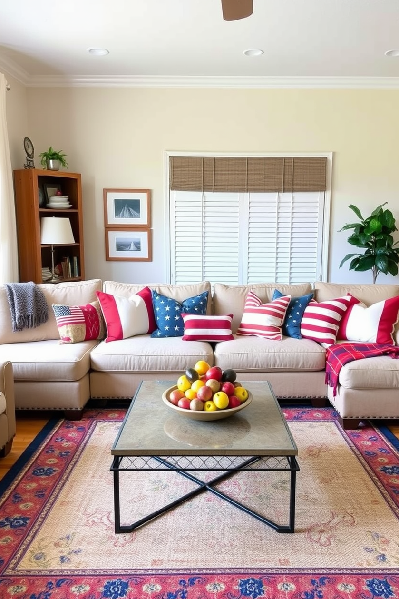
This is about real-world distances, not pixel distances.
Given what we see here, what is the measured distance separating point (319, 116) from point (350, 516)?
4.16 metres

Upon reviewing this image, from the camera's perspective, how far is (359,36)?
395 cm

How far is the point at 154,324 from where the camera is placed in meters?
4.29

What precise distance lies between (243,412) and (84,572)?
1083 millimetres

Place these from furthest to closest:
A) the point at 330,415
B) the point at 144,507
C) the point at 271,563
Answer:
the point at 330,415, the point at 144,507, the point at 271,563

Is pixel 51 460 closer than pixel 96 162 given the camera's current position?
Yes

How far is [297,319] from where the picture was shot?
13.8 feet

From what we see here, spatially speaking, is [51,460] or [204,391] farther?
[51,460]

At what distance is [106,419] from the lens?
3774 mm

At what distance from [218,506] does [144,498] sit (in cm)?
40

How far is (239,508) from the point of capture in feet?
8.37

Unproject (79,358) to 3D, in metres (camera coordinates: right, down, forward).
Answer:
(-0.87, 0.43, 3.69)

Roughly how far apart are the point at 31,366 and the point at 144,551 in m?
1.79

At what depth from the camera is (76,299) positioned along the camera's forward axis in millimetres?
4336

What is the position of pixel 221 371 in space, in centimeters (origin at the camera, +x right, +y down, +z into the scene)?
(12, 40, 276)

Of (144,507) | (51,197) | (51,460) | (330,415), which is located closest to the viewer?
(144,507)

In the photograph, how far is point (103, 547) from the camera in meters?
2.31

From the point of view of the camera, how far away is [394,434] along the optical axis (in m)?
3.50

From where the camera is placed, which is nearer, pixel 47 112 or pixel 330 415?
pixel 330 415

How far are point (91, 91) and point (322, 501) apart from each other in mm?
4571

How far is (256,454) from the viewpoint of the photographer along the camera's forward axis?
2270mm

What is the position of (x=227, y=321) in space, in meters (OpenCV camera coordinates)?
(0.23, 0.18, 4.14)

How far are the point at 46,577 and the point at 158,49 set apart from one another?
13.1ft
